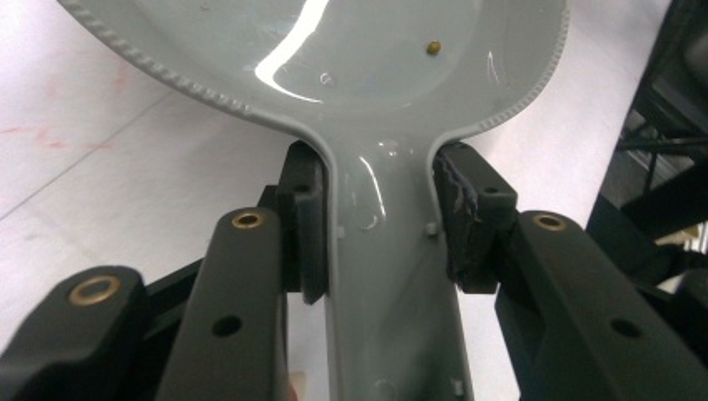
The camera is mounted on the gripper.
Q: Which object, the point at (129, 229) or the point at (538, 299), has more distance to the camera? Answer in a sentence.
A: Checking the point at (129, 229) against the point at (538, 299), the farther from the camera turns out to be the point at (129, 229).
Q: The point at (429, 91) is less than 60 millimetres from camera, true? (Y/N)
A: N
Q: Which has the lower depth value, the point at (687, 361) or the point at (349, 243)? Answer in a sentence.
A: Looking at the point at (687, 361) and the point at (349, 243), the camera sits closer to the point at (687, 361).
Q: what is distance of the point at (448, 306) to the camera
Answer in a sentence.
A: In camera coordinates, the point at (448, 306) has a depth of 84 millimetres.
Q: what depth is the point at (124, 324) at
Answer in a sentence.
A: In camera coordinates, the point at (124, 324) has a depth of 53 millimetres.
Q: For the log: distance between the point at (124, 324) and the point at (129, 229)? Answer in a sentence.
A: The distance of the point at (124, 324) from the point at (129, 229) is about 94 millimetres.
